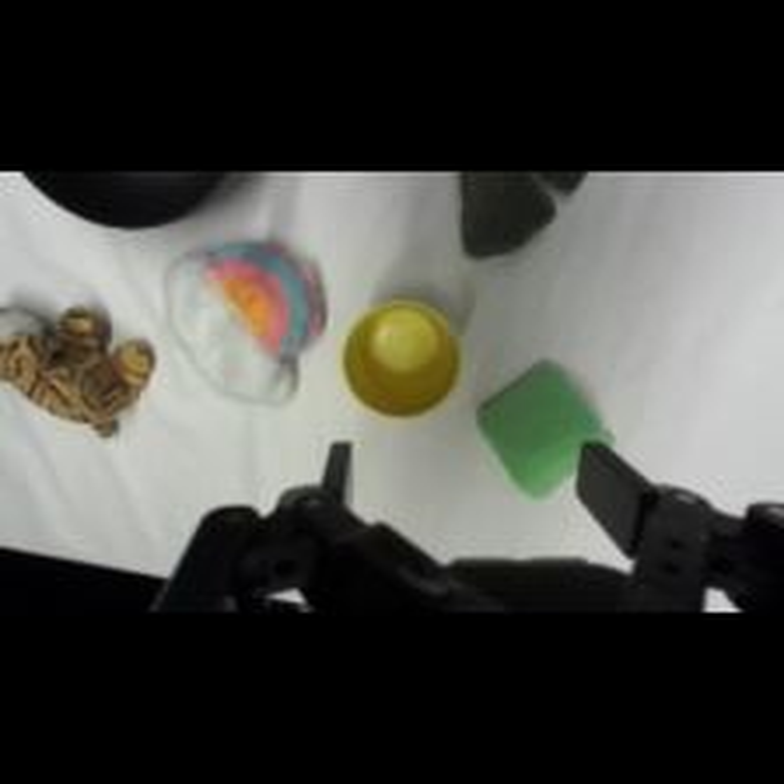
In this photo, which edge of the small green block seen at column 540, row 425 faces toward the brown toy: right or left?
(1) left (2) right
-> (1)
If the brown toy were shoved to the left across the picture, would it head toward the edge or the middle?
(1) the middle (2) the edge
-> (2)
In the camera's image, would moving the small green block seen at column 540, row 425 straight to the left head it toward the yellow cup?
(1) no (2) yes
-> (2)
